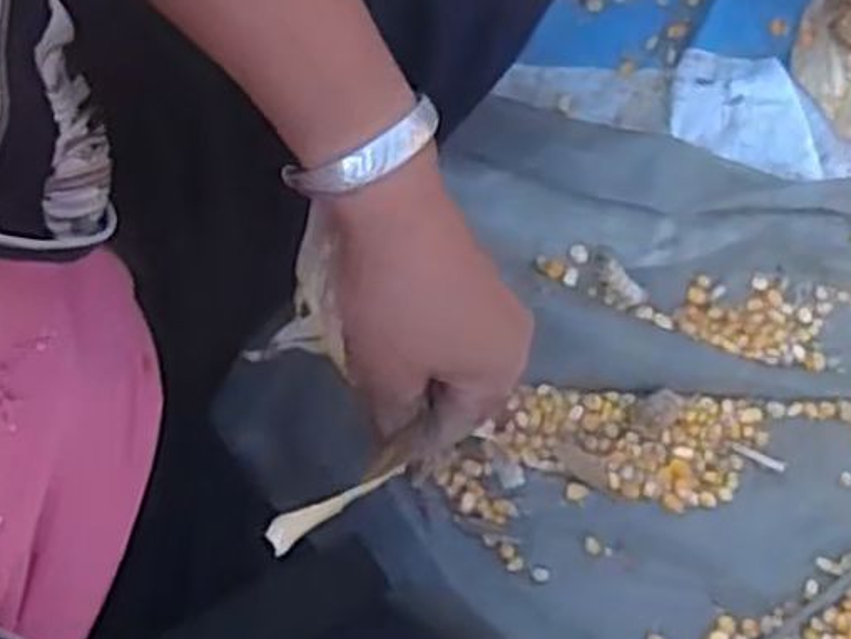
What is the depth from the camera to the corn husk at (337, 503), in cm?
42.5
